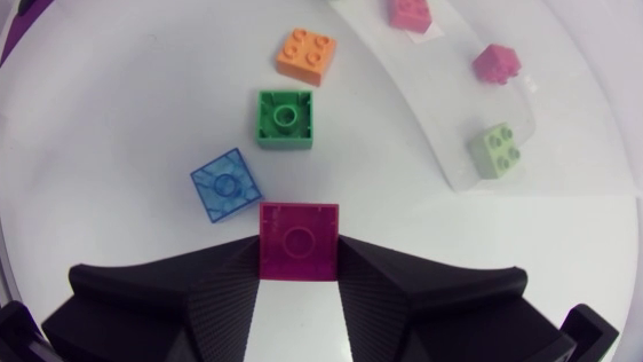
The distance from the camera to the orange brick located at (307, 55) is 15 centimeters.
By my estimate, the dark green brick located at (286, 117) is 15 centimeters from the camera.
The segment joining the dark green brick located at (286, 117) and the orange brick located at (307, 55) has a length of 4 centimeters.
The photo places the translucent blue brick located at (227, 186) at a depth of 13 centimeters.
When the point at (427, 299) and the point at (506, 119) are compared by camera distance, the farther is the point at (506, 119).
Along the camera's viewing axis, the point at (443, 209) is 16 centimeters out.
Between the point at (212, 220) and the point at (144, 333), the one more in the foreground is the point at (144, 333).
